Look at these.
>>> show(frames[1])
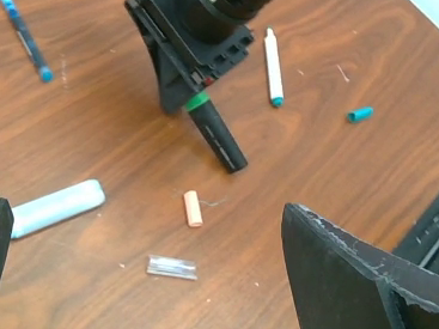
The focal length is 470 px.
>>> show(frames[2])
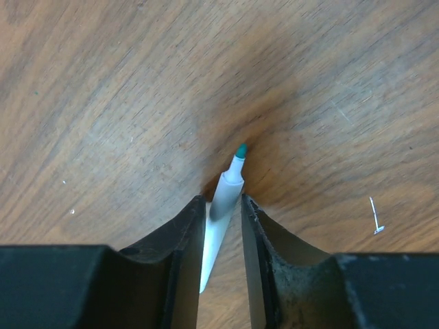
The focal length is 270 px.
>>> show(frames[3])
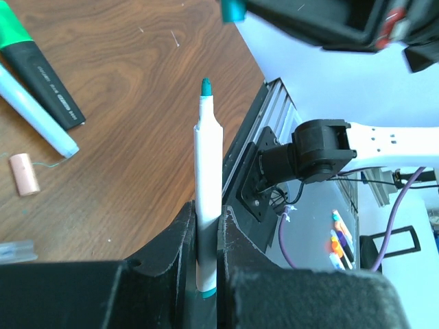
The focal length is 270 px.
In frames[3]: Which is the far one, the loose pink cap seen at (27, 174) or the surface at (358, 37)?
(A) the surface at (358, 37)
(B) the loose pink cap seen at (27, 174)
(B) the loose pink cap seen at (27, 174)
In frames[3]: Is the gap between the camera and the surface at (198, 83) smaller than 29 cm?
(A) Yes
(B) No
(B) No
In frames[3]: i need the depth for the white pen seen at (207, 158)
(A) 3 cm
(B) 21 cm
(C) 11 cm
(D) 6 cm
(C) 11 cm
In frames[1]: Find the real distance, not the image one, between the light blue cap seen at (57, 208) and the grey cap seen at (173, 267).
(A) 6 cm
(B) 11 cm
(B) 11 cm
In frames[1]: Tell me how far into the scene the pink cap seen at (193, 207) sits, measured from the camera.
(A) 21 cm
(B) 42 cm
(B) 42 cm
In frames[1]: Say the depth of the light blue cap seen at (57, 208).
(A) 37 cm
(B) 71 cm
(A) 37 cm
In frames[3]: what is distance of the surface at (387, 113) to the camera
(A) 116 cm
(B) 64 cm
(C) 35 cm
(B) 64 cm
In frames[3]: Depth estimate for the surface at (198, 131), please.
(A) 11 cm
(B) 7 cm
(A) 11 cm
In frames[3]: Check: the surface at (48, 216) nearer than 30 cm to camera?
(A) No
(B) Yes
(B) Yes
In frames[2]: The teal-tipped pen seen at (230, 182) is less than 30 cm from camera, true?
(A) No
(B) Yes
(B) Yes
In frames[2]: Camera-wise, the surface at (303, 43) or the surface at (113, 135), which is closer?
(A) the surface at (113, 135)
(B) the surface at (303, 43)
(B) the surface at (303, 43)
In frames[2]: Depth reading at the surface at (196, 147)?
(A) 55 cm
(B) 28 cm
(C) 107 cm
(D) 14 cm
(D) 14 cm
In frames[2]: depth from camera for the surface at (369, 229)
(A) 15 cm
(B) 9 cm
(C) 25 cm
(A) 15 cm
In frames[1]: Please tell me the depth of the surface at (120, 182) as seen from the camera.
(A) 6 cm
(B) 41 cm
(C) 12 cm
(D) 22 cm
(B) 41 cm
